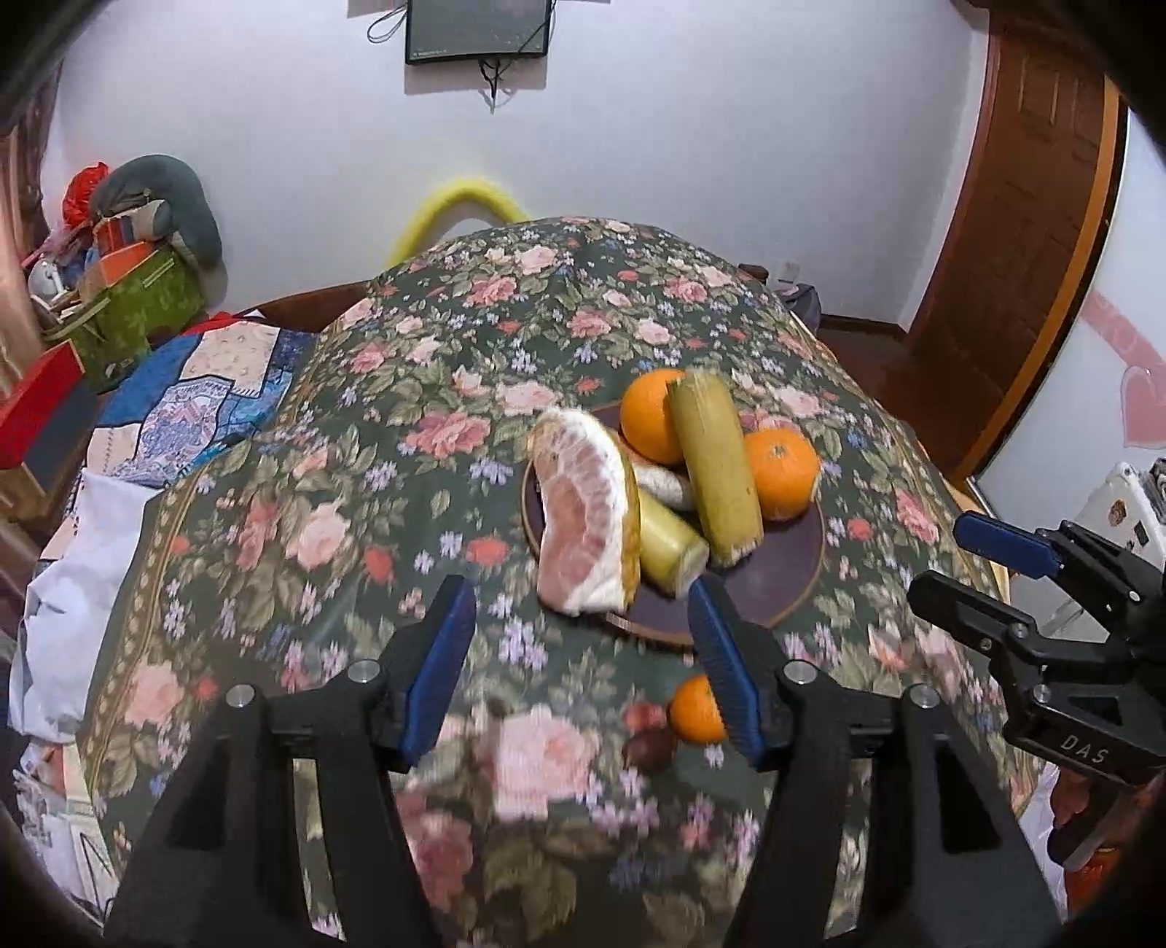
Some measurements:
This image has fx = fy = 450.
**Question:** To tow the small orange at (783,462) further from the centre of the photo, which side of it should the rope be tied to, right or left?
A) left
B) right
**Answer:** B) right

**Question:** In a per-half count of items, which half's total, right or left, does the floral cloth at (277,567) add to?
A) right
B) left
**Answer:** B) left

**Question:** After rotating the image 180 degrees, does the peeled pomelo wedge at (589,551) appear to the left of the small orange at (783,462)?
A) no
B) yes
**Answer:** A) no

